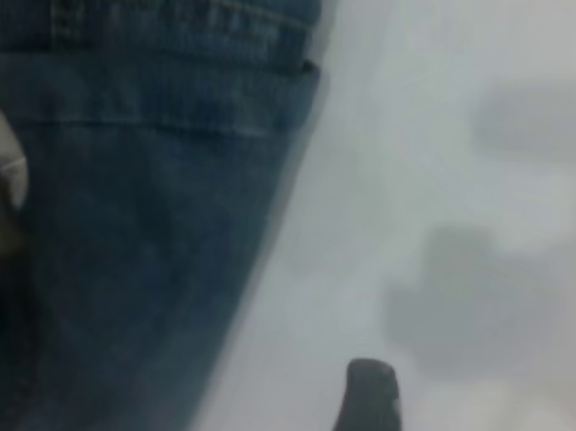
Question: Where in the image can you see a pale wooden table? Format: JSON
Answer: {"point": null}

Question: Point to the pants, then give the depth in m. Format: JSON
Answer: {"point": [160, 176], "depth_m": 0.272}

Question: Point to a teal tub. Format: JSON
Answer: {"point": null}

